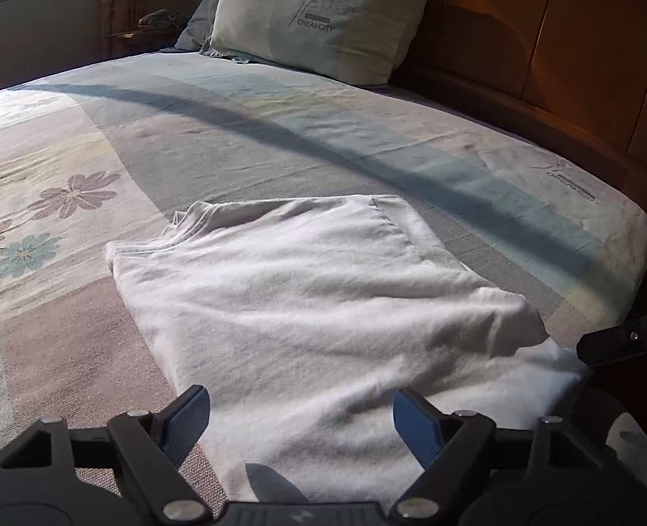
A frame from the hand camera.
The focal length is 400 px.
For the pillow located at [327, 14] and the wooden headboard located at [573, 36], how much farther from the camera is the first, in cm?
21 centimeters
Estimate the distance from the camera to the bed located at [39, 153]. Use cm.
45 centimeters
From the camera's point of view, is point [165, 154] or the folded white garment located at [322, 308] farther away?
point [165, 154]
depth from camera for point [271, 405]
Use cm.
18 centimeters
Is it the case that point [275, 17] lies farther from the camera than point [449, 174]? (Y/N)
Y
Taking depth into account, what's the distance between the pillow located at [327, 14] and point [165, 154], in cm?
62 centimeters
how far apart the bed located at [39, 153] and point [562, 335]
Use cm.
67 centimeters
